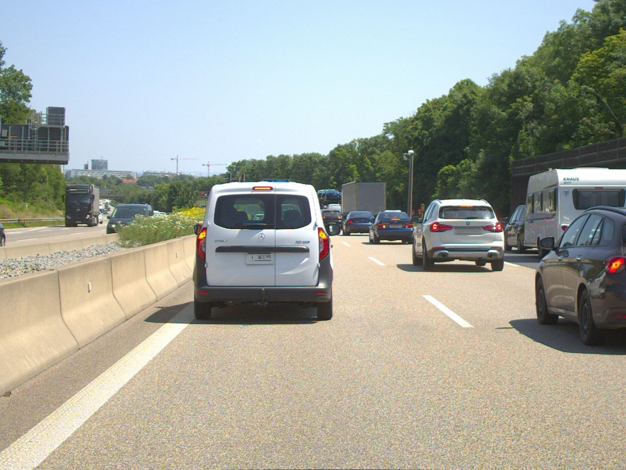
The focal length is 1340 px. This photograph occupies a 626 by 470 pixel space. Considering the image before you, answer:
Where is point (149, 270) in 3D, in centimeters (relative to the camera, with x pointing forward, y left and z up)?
(1970, 240, -51)

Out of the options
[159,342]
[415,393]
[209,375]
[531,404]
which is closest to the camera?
[531,404]

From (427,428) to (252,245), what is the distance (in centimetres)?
745

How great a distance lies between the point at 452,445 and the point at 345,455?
0.77 m

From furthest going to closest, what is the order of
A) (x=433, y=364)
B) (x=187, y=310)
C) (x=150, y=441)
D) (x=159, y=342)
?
(x=187, y=310)
(x=159, y=342)
(x=433, y=364)
(x=150, y=441)

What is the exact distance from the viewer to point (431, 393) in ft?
34.5

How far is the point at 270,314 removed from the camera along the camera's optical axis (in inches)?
697

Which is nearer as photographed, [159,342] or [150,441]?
[150,441]

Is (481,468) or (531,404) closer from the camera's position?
(481,468)

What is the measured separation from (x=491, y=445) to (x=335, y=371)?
11.8 ft

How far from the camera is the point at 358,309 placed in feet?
60.6

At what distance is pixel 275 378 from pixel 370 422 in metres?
2.24

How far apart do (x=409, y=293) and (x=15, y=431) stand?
13685 millimetres

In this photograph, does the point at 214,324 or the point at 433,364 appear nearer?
the point at 433,364

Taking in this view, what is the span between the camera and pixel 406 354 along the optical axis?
13.3 metres

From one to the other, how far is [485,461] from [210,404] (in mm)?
2765

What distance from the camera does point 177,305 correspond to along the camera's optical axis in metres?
18.9

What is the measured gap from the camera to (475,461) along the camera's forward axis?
776 centimetres

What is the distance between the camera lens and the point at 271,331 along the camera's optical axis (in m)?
15.3

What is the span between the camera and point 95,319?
14.5 metres

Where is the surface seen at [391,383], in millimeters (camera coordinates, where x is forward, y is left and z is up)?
(11027, -641, -1213)

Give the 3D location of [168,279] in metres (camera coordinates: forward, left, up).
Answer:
(21.41, 2.31, -0.70)

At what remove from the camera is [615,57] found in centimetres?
7713
